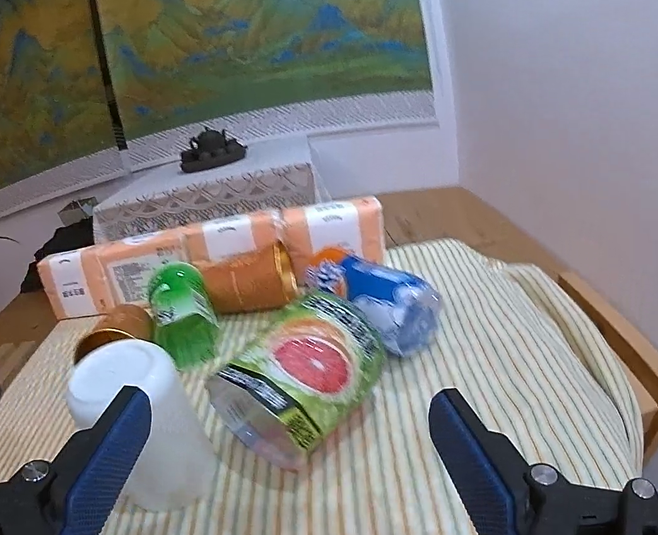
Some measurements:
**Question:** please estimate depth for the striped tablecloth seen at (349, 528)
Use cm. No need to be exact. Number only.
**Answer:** 19

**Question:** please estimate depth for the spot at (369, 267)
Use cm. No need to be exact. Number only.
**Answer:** 34

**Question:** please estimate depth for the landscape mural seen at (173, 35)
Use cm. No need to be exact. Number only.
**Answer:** 145

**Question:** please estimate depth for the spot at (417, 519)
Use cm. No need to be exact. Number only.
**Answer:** 19

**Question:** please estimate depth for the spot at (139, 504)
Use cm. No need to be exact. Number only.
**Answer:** 20

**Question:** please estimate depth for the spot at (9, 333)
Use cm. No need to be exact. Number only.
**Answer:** 105

